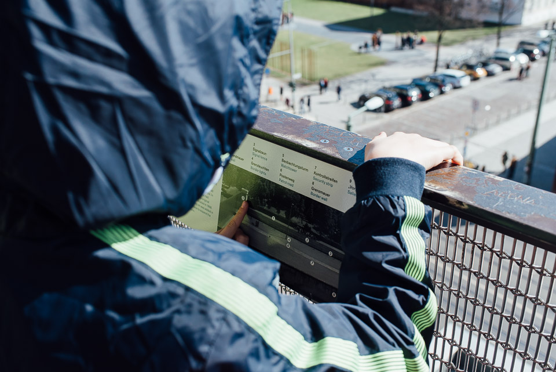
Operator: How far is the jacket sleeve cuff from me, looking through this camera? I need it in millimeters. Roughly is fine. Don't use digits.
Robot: Eight hundred eighty-four millimetres
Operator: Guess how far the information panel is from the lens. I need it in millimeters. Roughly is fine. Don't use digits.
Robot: One thousand one hundred eighty-six millimetres
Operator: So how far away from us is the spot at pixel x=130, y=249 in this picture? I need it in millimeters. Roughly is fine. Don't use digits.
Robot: Seven hundred forty-nine millimetres
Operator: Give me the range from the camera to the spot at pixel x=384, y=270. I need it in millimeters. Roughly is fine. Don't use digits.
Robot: Eight hundred forty millimetres
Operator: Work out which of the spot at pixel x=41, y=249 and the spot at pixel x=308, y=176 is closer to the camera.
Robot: The spot at pixel x=41, y=249
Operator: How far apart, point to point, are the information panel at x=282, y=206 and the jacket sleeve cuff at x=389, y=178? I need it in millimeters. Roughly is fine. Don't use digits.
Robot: Three hundred twenty-eight millimetres
